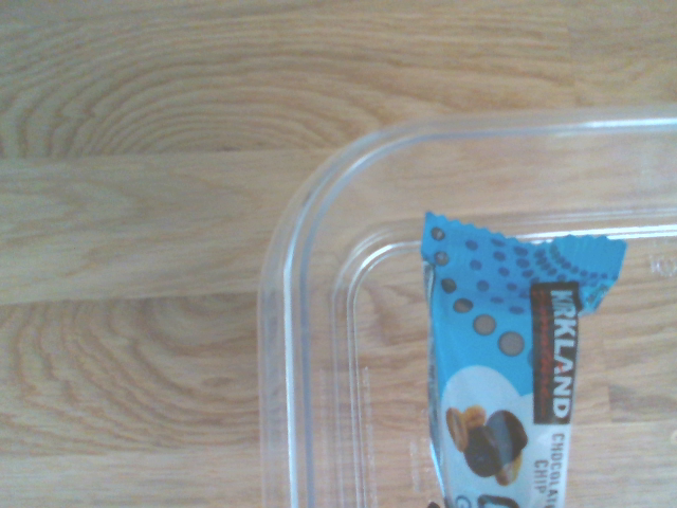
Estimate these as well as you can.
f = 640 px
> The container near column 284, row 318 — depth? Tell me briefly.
Depth: 0.223 meters.
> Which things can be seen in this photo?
A wrapped snack bar and a clear plastic container on a wooden surface are in view.
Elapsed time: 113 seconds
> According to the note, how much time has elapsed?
113 seconds
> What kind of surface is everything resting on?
A light wood-grain surface
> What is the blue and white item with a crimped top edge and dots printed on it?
It is a wrapped Kirkland chocolate chip snack bar.
